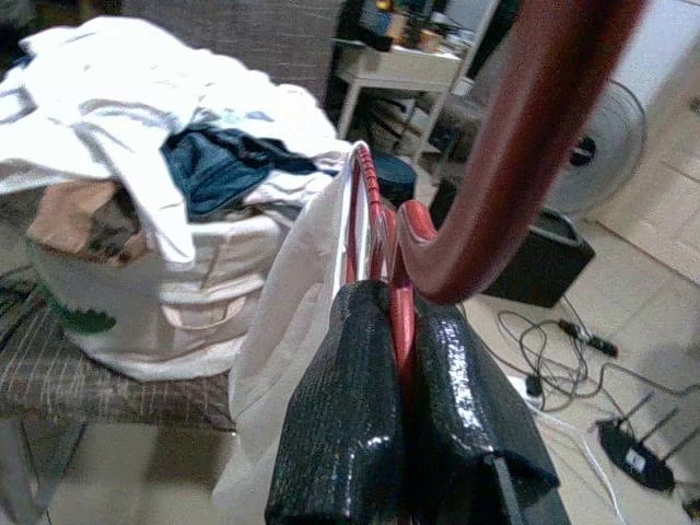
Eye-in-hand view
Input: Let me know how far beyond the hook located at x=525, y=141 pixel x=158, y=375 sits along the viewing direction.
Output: 542 mm.
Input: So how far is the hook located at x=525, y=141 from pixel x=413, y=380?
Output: 38 mm.
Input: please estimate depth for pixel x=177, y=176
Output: 438 mm.
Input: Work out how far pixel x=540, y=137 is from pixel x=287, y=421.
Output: 49 mm.
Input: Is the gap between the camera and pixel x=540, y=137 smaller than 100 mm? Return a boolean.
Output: True
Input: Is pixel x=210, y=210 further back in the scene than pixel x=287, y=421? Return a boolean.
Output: True
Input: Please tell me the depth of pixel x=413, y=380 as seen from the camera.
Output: 67 mm.
